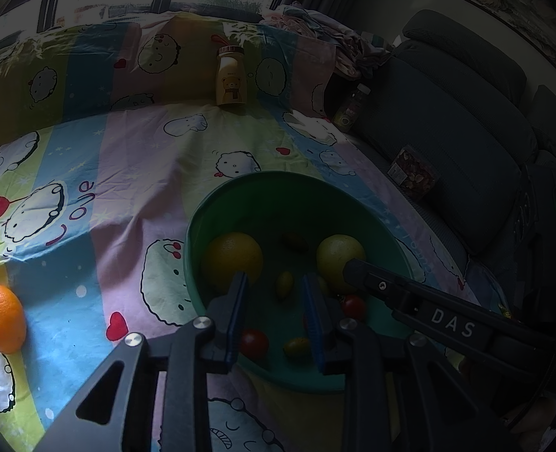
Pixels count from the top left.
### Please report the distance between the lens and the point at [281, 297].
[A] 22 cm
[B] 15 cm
A

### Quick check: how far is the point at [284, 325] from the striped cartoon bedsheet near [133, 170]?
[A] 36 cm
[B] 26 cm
B

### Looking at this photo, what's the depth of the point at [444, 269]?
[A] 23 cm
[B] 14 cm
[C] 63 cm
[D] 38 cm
D

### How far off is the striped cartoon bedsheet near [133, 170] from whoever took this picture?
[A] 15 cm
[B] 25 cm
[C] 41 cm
B

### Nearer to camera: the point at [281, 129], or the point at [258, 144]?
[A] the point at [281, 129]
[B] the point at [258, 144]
B

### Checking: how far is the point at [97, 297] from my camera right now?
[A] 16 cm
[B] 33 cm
A

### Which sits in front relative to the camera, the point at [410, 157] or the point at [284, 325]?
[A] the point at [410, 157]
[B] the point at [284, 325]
B

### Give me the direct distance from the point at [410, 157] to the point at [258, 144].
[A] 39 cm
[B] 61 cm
A

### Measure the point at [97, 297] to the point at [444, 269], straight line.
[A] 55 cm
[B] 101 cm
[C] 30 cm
A

